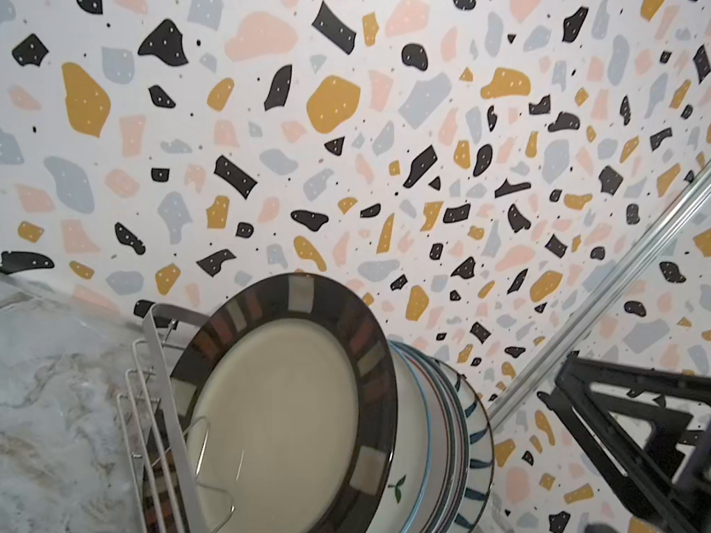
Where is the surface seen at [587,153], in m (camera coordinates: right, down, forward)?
(0.354, -0.158, 0.731)

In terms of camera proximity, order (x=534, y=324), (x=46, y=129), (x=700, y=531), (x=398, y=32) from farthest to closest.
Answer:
1. (x=534, y=324)
2. (x=398, y=32)
3. (x=46, y=129)
4. (x=700, y=531)

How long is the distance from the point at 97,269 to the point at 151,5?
0.885 ft

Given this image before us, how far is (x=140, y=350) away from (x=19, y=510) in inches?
8.69

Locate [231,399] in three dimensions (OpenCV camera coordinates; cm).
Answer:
(-10.3, 10.4, 37.9)

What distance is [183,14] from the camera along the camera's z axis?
45.9 centimetres

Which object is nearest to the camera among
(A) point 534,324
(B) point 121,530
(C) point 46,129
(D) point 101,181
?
(B) point 121,530

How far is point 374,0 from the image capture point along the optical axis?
0.519m

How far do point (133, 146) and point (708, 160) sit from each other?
36.33 inches

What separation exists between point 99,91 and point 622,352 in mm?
877

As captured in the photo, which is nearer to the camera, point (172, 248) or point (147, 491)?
point (147, 491)

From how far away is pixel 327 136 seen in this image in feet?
1.867

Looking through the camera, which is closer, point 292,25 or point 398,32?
point 292,25

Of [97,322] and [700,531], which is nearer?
[700,531]

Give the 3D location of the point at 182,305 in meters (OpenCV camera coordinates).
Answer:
(-0.224, 0.049, 0.595)

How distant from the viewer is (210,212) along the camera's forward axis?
0.556 meters

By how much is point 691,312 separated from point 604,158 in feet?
0.964

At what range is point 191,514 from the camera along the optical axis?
0.262m

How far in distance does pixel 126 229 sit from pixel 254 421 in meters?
0.288

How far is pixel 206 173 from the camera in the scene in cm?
53.4

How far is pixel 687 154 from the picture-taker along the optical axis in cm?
81.6

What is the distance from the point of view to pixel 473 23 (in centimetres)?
57.3

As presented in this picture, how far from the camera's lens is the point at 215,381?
1.271 feet
